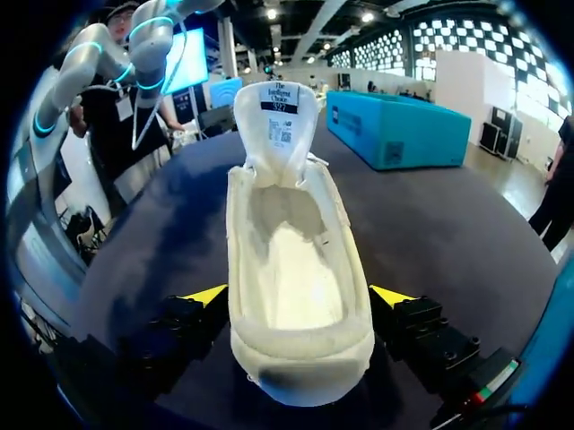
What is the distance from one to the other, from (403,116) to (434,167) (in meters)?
0.163

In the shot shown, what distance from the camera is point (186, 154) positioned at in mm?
618

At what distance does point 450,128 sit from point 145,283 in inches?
24.90

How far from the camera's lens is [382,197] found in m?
0.277

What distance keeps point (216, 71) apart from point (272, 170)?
220.31 inches

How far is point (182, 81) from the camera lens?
1.113 metres

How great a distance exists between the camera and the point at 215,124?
7.304ft

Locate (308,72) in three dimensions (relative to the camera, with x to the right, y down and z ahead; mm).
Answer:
(287, -5101, 5033)

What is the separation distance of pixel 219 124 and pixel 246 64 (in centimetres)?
443.7

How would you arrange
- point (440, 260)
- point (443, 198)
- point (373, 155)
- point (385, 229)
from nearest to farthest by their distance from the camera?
point (440, 260)
point (385, 229)
point (443, 198)
point (373, 155)

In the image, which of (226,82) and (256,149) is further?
(226,82)

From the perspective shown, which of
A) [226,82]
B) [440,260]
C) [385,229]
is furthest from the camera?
[226,82]

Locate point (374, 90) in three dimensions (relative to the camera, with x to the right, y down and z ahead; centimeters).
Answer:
(263.3, -456.3, 513.7)

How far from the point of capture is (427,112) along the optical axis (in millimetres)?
263

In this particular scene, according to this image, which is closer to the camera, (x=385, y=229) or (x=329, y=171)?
(x=385, y=229)

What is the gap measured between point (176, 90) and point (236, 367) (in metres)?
1.966

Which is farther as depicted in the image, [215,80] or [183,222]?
[215,80]

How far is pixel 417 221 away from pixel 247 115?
24.5 cm

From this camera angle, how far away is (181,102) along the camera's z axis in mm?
2942

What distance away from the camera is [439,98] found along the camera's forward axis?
340.4 centimetres

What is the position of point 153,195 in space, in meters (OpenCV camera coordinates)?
(-0.379, -0.064, 0.381)

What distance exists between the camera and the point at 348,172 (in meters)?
0.347

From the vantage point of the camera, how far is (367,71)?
4736 mm
